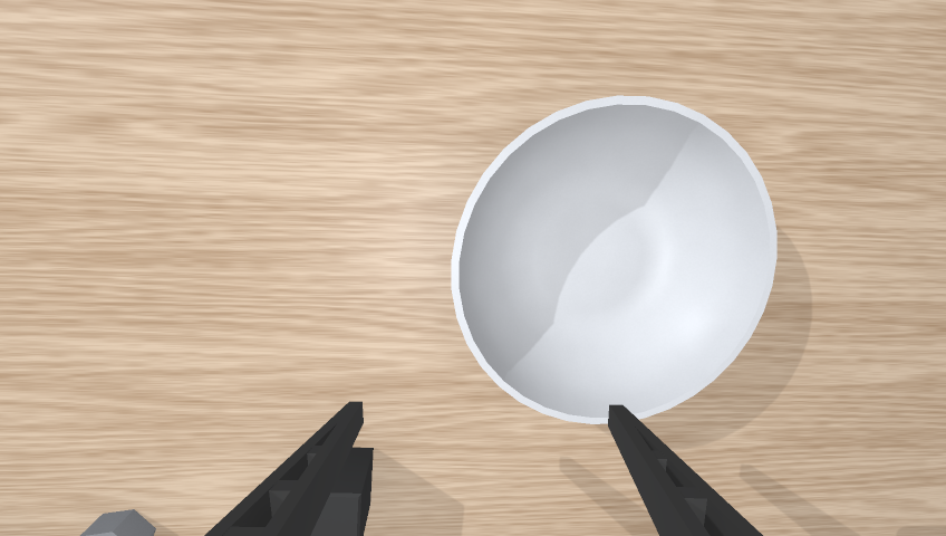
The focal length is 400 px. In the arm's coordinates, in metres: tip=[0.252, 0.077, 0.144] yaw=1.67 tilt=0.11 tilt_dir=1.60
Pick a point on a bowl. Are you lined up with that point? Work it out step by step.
Bowl: pixel (614, 259)
Going straight down, the gripper lands at: (470, 337)
Gap right in the image ≈ 0.067 m
Gap up in the image ≈ 0.038 m
Image right, in the arm's axes = (cos(yaw), sin(yaw)) = (cos(1.67), sin(1.67)) = (-0.099, 0.995)
Image up, in the arm's axes = (-sin(yaw), cos(yaw)) = (-0.995, -0.099)
Move = gap right · image right + gap up · image up = 0.067 · (-0.099, 0.995) + 0.038 · (-0.995, -0.099) = (-0.044, 0.063) m
New position = tip + move = (0.252, 0.077) + (-0.044, 0.063) = (0.208, 0.140) m
Distance to move = √((-0.044)² + 0.063²) = 0.077 m
Lined up (within 0.02 m)? 0.077 ≥ 0.02, so no
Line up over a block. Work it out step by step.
Block: pixel (348, 497)
Going straight down, the gripper lands at: (470, 337)
Gap right in the image ≈ -0.055 m
Gap up in the image ≈ -0.057 m
Image right, in the arm's axes = (cos(yaw), sin(yaw)) = (cos(1.67), sin(1.67)) = (-0.099, 0.995)
Image up, in the arm's axes = (-sin(yaw), cos(yaw)) = (-0.995, -0.099)
Move = gap right · image right + gap up · image up = -0.055 · (-0.099, 0.995) + (-0.057) · (-0.995, -0.099) = (0.062, -0.049) m
New position = tip + move = (0.252, 0.077) + (0.062, -0.049) = (0.314, 0.028) m
Distance to move = √(0.062² + (-0.049)²) = 0.079 m
Lined up before the move (within 0.02 m)? 0.079 ≥ 0.02, so no
